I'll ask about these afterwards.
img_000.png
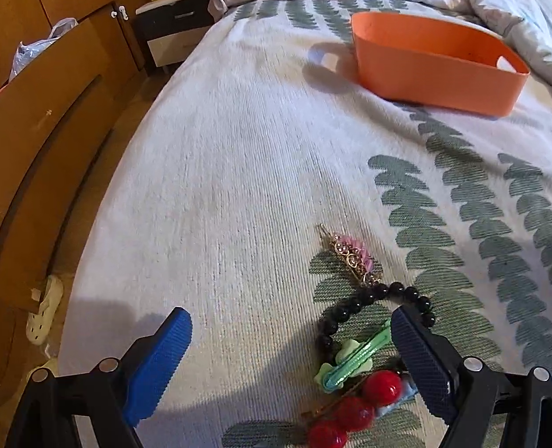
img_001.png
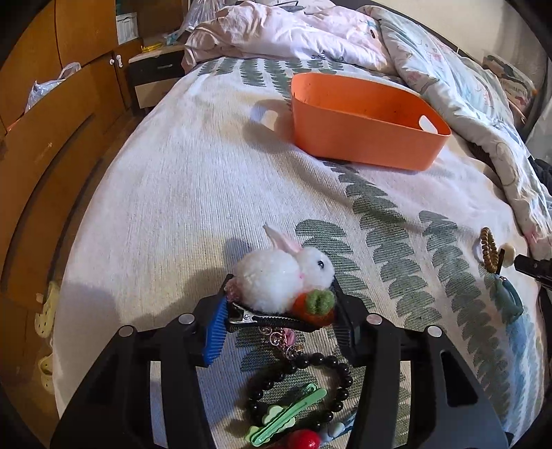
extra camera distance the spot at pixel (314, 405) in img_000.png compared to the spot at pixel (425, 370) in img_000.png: 4.7 cm.
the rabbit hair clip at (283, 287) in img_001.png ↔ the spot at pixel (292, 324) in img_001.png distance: 1.9 cm.
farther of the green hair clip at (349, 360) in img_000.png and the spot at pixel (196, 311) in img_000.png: The spot at pixel (196, 311) in img_000.png.
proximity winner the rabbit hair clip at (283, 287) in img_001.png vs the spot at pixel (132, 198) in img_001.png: The rabbit hair clip at (283, 287) in img_001.png.
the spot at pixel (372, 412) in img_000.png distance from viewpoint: 10.0 cm.
